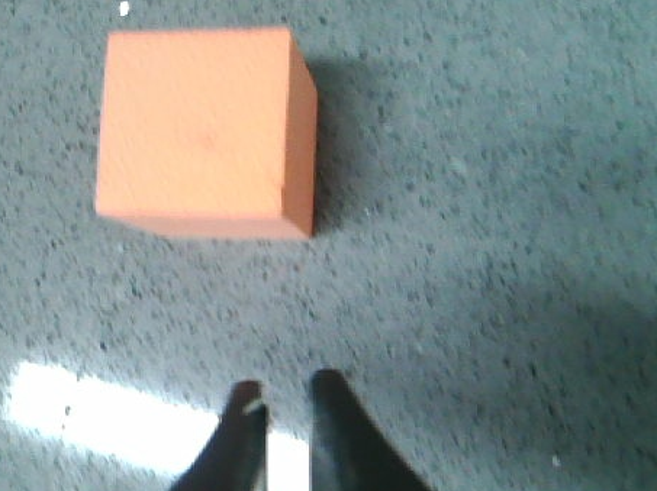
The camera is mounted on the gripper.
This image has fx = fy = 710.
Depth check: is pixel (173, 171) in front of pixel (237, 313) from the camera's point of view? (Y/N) Y.
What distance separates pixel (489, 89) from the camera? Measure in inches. About 10.4 inches.
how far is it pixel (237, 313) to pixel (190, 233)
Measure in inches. About 1.3 inches.
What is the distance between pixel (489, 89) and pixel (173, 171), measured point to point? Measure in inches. About 4.9 inches.
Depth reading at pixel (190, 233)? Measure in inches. About 10.1 inches.
